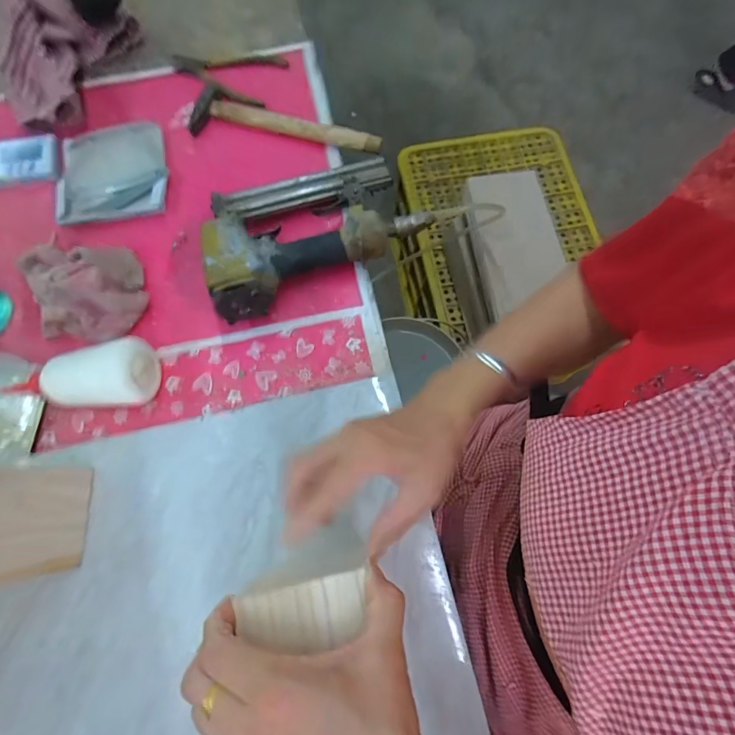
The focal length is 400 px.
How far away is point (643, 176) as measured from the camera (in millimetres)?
1401

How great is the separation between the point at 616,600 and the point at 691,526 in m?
0.048

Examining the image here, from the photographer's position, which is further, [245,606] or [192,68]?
[192,68]

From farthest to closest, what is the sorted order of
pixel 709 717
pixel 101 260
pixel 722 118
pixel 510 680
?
pixel 722 118
pixel 101 260
pixel 510 680
pixel 709 717

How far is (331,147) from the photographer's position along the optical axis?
505 mm

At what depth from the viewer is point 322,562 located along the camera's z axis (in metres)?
0.367

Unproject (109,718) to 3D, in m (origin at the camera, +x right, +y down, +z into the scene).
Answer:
(-0.218, 0.297, 0.337)

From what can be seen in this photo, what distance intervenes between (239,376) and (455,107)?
1422 millimetres

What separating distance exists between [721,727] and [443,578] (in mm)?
235

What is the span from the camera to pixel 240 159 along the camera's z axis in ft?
1.661

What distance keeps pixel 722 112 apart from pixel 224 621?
205.8 cm

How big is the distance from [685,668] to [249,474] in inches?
12.99

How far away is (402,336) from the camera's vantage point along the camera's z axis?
0.812 metres

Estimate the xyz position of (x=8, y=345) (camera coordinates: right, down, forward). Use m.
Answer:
(-0.394, -0.024, 0.438)

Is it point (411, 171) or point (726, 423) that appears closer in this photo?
point (726, 423)

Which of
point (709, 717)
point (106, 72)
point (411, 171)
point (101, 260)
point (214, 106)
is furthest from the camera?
point (411, 171)

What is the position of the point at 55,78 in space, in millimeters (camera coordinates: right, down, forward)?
(-380, -352, 486)

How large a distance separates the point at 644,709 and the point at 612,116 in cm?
161.2

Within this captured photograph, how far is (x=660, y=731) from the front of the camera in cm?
16.8

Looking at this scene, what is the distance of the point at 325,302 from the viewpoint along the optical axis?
0.456m

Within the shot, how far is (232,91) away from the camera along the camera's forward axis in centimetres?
54.9

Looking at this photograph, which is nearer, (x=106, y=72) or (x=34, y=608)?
(x=34, y=608)

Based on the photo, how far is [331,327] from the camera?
44.2 centimetres
